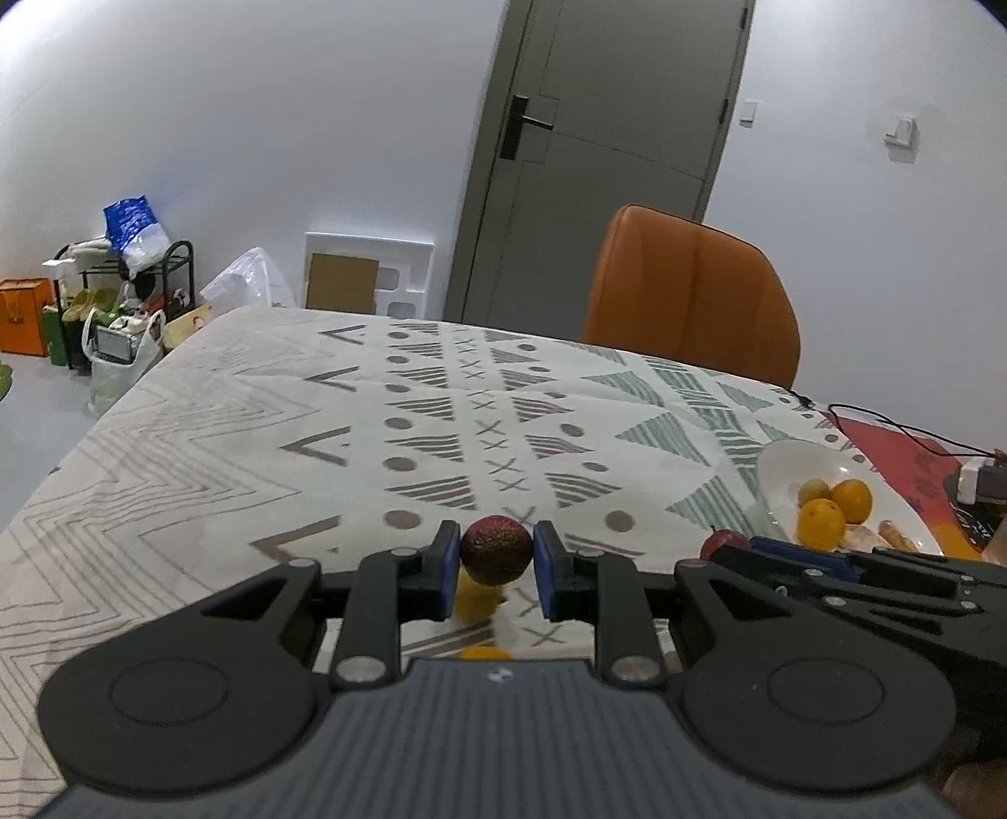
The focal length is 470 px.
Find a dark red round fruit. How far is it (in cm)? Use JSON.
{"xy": [495, 544], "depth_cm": 13.4}
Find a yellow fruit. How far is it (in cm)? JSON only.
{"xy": [819, 518], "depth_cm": 26.4}
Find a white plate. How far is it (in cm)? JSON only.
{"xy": [788, 465], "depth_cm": 32.3}
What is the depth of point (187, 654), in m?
0.053
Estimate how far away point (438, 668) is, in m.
0.059
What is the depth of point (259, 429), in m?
0.273
